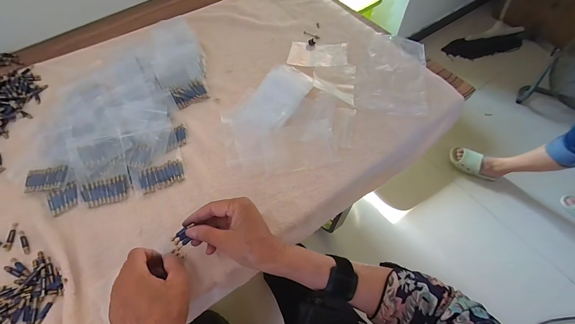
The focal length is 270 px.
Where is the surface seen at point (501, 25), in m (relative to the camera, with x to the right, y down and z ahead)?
(1.290, -0.821, 1.645)

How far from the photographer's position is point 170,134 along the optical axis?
1.515 feet

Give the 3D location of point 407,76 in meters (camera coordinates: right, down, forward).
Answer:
(0.227, -0.162, 0.518)

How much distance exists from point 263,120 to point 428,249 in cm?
120.4

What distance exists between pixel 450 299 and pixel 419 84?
1.201ft

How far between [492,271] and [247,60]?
1468mm

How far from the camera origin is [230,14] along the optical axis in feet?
2.069

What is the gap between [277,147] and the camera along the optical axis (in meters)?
0.452

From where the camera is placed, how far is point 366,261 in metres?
1.164

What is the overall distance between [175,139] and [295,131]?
0.677 ft

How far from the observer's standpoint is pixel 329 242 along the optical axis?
1.145 metres

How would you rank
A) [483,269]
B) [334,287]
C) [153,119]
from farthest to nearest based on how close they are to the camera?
[483,269], [153,119], [334,287]

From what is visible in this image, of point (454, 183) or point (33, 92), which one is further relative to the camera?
point (454, 183)

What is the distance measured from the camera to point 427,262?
130.6cm

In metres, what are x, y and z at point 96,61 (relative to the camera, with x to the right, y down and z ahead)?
(-0.408, -0.214, 0.582)

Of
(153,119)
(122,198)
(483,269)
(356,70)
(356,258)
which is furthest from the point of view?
(483,269)

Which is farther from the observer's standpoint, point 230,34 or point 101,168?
point 230,34

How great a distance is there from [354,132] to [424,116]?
12.8 cm

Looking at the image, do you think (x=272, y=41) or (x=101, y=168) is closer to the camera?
(x=101, y=168)

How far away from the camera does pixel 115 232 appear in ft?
1.289

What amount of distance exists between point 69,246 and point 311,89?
441 millimetres

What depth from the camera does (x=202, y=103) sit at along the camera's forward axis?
20.18 inches

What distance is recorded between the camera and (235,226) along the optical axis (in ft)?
1.084
